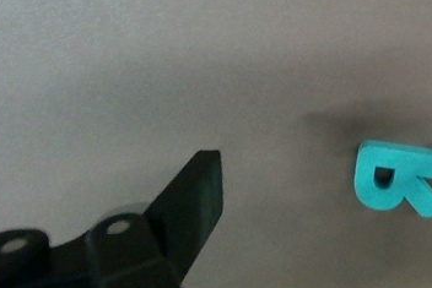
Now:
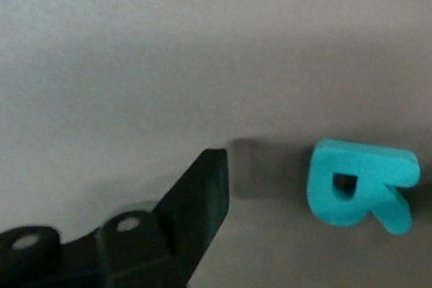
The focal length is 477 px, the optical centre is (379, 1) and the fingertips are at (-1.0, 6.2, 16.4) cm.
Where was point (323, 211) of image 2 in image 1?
[366, 197]
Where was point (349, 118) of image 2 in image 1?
[376, 117]
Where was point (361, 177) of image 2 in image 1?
[397, 169]
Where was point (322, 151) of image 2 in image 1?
[366, 149]
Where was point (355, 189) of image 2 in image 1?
[392, 180]
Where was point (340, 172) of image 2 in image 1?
[380, 166]
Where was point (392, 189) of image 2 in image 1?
[422, 180]
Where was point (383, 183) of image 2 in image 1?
[415, 175]
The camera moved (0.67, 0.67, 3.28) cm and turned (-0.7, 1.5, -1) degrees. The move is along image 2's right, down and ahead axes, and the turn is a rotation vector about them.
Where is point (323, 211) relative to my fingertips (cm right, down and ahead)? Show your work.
In image 1: (366, 197)
Lens distortion: small
With the camera's turn undone = (366, 197) rotated by (0.7, -1.5, 1) degrees = (350, 190)
Parallax in x = 350 − 323 = 27 px
Pixels from centre = 350 − 379 = -29 px
Depth = (focal length × move right − pixels from centre × move ahead) / parallax = (477 × 0.67 − (-29) × 3.28) / 27 = (319.59 − (-95.12)) / 27 = 414.71 / 27 = 15.4 cm
Right of the camera = (x − centre x) × depth / focal length = (323 − 379) × 15.4 / 477 = -1.8 cm
Down from the camera = (y − centre y) × depth / focal length = (211 − 1) × 15.4 / 477 = 6.8 cm
From the fingertips = (right, down, depth) − fingertips = (-1.8, 6.8, 15.4) − (-1.0, 6.2, 16.4) = (-0.8, 0.6, -1.0) cm
If I closed now, would that point be between the fingertips? yes
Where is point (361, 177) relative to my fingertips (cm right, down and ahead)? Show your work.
In image 1: (397, 169)
Lens distortion: small
With the camera's turn undone = (397, 169) rotated by (0.7, -1.5, 1) degrees = (382, 163)
Parallax in x = 382 − 361 = 21 px
Pixels from centre = 382 − 379 = 3 px
Depth = (focal length × move right − pixels from centre × move ahead) / parallax = (477 × 0.67 − 3 × 3.28) / 21 = (319.59 − 9.84) / 21 = 309.75 / 21 = 14.8 cm
Right of the camera = (x − centre x) × depth / focal length = (361 − 379) × 14.8 / 477 = -0.6 cm
Down from the camera = (y − centre y) × depth / focal length = (177 − 1) × 14.8 / 477 = 5.5 cm
From the fingertips = (right, down, depth) − fingertips = (-0.6, 5.5, 14.8) − (-1.0, 6.2, 16.4) = (0.4, -0.7, -1.6) cm
If I closed now, would that point be between the fingertips? yes
